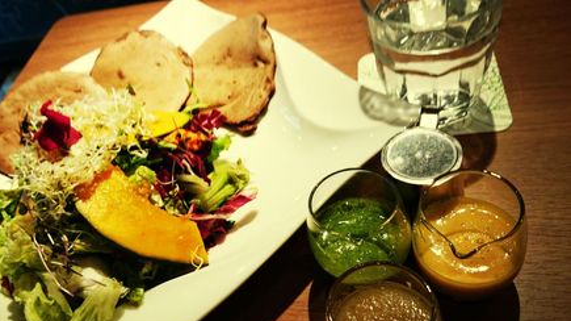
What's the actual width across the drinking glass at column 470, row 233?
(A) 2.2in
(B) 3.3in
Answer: A
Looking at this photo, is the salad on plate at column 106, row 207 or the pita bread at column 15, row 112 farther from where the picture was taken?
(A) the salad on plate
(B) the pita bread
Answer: B
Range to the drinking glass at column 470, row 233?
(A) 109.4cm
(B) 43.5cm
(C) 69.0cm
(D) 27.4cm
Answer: B
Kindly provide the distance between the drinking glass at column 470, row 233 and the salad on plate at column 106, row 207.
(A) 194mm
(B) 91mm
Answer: A
